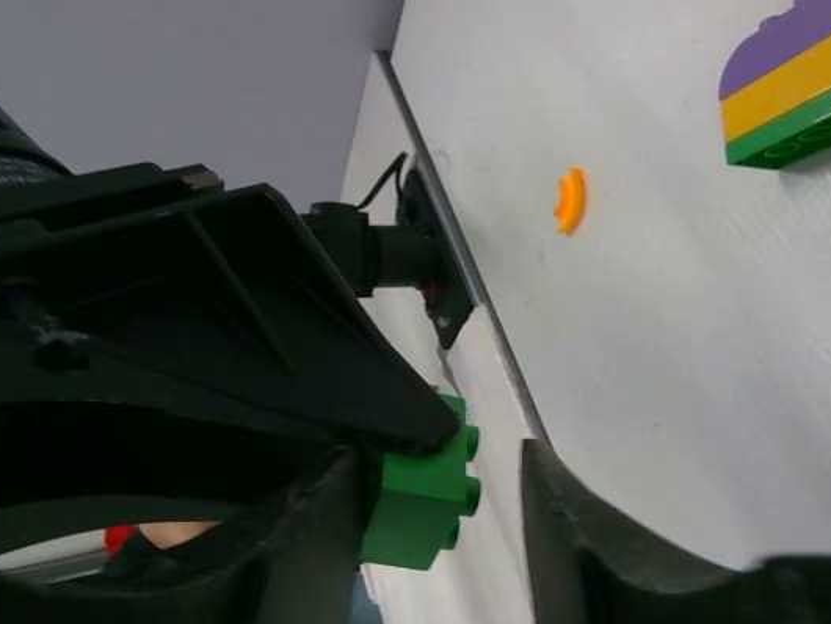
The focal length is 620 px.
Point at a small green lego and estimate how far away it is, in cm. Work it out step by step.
Location: (417, 504)
Edges: (379, 472), (479, 494)
Size in the image = sqrt((479 - 379)^2 + (494 - 472)^2) = 102 px
Real size: about 2.2 cm
Distance = focal length * real size / size in the image = 620 * 2.2 / 102 = 13.4 cm
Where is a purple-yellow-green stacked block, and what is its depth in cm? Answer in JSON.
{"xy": [819, 82], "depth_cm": 22.6}
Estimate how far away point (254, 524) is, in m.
0.091
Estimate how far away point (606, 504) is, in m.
0.098
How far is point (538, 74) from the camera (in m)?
0.445
